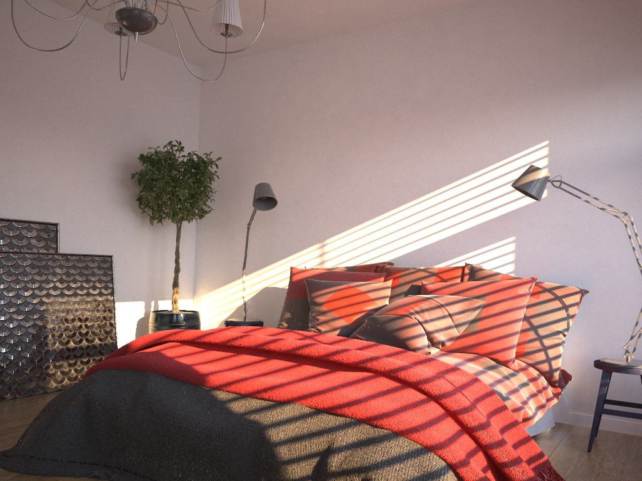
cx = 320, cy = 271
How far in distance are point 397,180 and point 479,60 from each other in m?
1.03

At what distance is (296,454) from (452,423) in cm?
56

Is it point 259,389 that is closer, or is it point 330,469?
point 330,469

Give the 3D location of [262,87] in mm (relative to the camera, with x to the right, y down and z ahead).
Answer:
(-535, -1678, 5066)

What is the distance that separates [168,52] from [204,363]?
369 cm

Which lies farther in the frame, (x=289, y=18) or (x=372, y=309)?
(x=289, y=18)

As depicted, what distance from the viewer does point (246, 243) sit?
190 inches

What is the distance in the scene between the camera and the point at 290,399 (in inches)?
82.3

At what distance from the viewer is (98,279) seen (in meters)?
4.40

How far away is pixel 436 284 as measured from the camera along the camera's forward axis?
11.9 feet

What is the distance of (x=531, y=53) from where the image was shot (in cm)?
378

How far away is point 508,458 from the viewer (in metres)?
1.87

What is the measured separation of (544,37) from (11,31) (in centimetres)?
372

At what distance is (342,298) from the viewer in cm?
367

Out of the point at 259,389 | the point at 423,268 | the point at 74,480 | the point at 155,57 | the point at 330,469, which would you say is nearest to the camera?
the point at 330,469

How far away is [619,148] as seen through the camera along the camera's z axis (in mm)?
3483

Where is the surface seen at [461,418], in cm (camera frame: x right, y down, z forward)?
(49, 52, 196)

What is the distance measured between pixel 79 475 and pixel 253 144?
3.39 meters

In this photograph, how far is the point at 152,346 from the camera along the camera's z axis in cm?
298

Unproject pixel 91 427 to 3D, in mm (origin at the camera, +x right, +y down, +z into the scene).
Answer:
(-1043, 713, 2528)

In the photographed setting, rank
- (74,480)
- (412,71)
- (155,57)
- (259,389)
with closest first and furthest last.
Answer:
(259,389) < (74,480) < (412,71) < (155,57)

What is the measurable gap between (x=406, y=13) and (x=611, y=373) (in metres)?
2.92

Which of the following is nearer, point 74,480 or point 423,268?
point 74,480
